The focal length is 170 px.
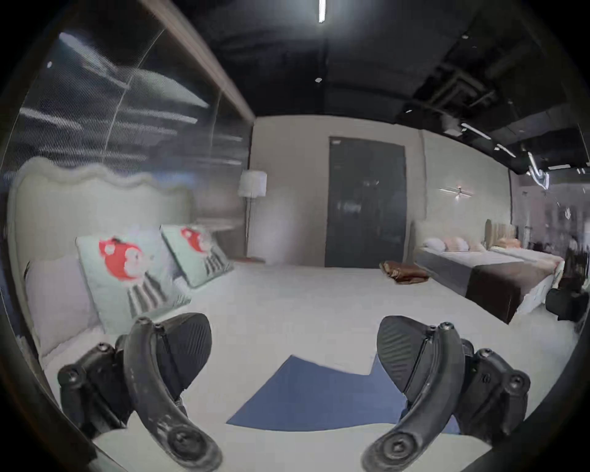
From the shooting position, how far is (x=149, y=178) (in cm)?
91.9

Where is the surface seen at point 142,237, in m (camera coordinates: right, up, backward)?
(-0.689, -0.011, -0.592)

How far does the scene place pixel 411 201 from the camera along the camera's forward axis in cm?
269.9

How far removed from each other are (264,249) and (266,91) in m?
3.193

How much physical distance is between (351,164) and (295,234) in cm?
154.2

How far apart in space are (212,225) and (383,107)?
3.179 metres

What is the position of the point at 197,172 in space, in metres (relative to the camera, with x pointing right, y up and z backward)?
(-1.003, 0.646, -1.538)

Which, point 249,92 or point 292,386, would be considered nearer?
point 292,386

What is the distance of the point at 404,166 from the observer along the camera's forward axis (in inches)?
103.77

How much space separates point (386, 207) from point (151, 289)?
3.191m

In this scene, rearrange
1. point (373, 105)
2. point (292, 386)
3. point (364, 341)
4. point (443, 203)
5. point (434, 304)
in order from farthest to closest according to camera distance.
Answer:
point (443, 203), point (373, 105), point (434, 304), point (364, 341), point (292, 386)

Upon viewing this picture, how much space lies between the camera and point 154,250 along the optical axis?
0.617 meters

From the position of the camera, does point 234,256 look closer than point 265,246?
Yes

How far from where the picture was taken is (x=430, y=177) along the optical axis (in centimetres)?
258.4

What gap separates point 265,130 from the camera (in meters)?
2.838

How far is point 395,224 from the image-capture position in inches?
109.31

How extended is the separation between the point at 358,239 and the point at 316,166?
145.5 cm

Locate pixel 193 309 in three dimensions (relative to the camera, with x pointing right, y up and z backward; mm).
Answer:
(-414, -301, -594)

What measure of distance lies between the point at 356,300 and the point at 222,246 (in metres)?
1.885

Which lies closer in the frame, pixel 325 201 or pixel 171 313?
pixel 171 313

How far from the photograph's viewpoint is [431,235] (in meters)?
2.470

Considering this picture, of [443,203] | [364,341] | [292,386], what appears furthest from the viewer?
[443,203]

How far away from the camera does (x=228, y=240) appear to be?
7.644 feet
